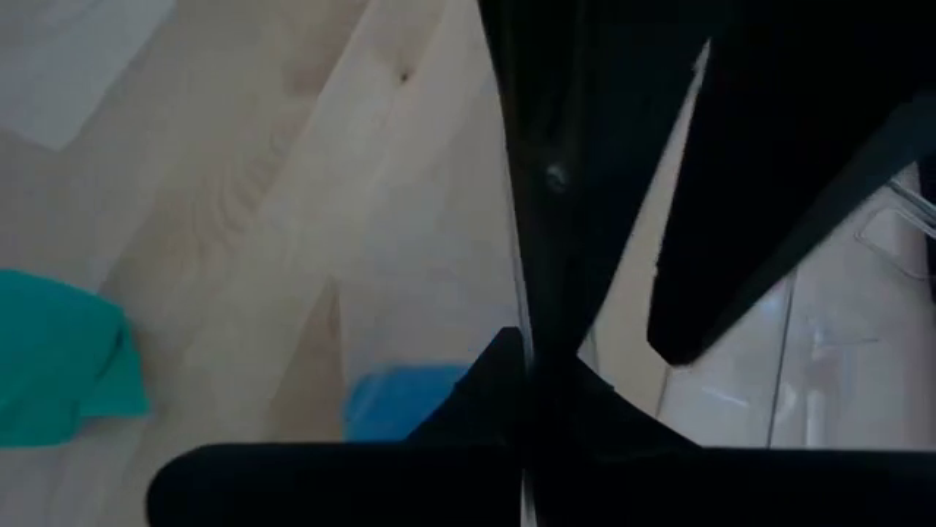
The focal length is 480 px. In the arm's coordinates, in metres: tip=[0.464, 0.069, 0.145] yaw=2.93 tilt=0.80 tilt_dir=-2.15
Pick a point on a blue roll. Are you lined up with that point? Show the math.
Blue roll: at (398, 403)
Going straight down, the gripper lands at: (518, 348)
Offset right in the picture ≈ 0.003 m
Offset up in the picture ≈ 0.002 m
Picture right, in the arm's axes = (cos(yaw), sin(yaw)) = (cos(2.93), sin(2.93)) = (-0.978, 0.210)
Picture up, in the arm's axes = (-sin(yaw), cos(yaw)) = (-0.210, -0.978)
Move = offset right × picture right + offset up × picture up = 0.003 × (-0.978, 0.210) + 0.002 × (-0.210, -0.978) = (-0.003, -0.001) m
New position = tip + move = (0.464, 0.069) + (-0.003, -0.001) = (0.461, 0.068) m
Length of the move = √((-0.003)² + (-0.001)²) = 0.003 m
Lined up (within 0.02 m)? 0.003 < 0.02, so yes
